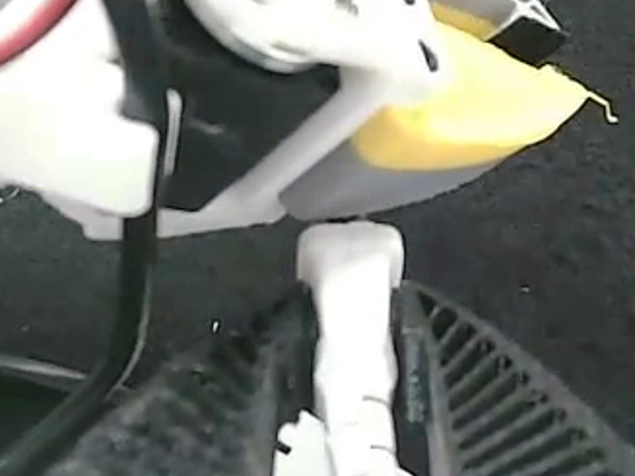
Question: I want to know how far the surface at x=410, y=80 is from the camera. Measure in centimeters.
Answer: Maybe 10.4 cm.

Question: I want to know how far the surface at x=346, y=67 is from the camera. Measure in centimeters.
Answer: Maybe 10.4 cm.

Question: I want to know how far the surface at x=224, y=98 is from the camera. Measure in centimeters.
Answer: Maybe 10.5 cm.

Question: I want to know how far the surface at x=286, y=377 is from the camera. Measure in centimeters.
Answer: Maybe 11.2 cm.

